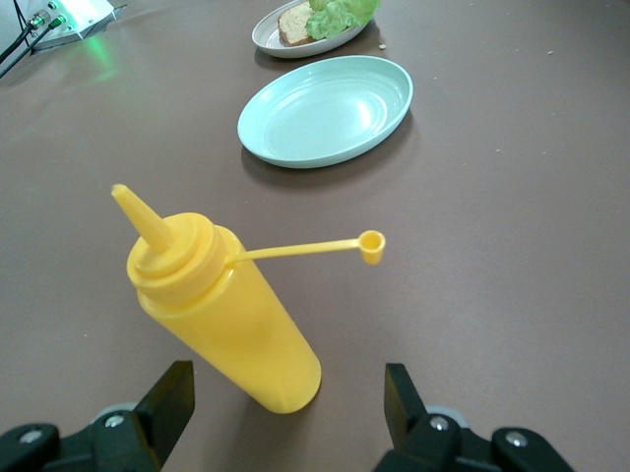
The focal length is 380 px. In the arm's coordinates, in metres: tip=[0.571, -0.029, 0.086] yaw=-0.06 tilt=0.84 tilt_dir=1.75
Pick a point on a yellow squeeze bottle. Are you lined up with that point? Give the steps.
Yellow squeeze bottle: at (220, 305)
Where the gripper would land if lowered straight down: (337, 426)
Gap right in the picture: about -0.017 m
Gap up in the picture: about 0.016 m
Picture right, in the arm's axes = (cos(yaw), sin(yaw)) = (cos(-0.06), sin(-0.06)) = (0.998, -0.060)
Picture up, in the arm's axes = (-sin(yaw), cos(yaw)) = (0.060, 0.998)
Move = gap right * picture right + gap up * picture up = -0.017 * (0.998, -0.060) + 0.016 * (0.060, 0.998) = (-0.016, 0.017) m
New position = tip + move = (0.571, -0.029) + (-0.016, 0.017) = (0.555, -0.012) m
Distance to move = sqrt((-0.016)^2 + 0.017^2) = 0.023 m
Lined up (within 0.02 m)? 0.023 >= 0.02, so no
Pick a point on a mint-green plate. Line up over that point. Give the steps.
Mint-green plate: at (329, 110)
Where the gripper would land if lowered straight down: (337, 426)
Gap right in the picture: about 0.008 m (measured in the arm's xy plane; from this camera angle, the point appears left of the landing spot)
Gap up in the picture: about 0.341 m
Picture right, in the arm's axes = (cos(yaw), sin(yaw)) = (cos(-0.06), sin(-0.06)) = (0.998, -0.060)
Picture up, in the arm's axes = (-sin(yaw), cos(yaw)) = (0.060, 0.998)
Move = gap right * picture right + gap up * picture up = 0.008 * (0.998, -0.060) + 0.341 * (0.060, 0.998) = (0.028, 0.340) m
New position = tip + move = (0.571, -0.029) + (0.028, 0.340) = (0.599, 0.311) m
Distance to move = sqrt(0.028^2 + 0.340^2) = 0.341 m
Lined up before the move (within 0.02 m)? 0.341 >= 0.02, so no
